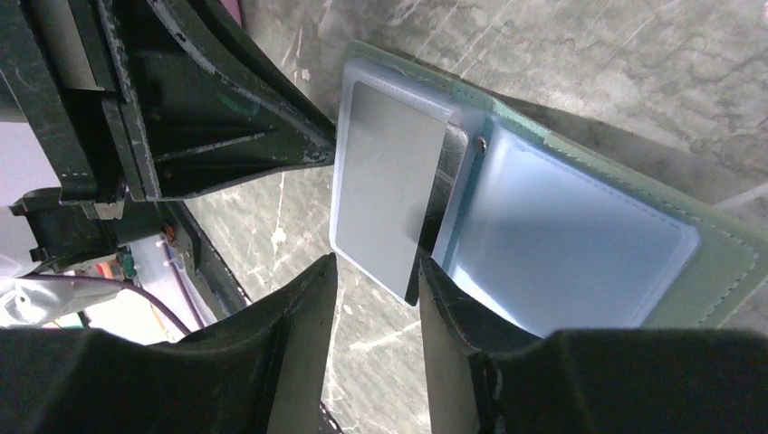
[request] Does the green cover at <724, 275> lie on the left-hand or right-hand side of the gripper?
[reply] right
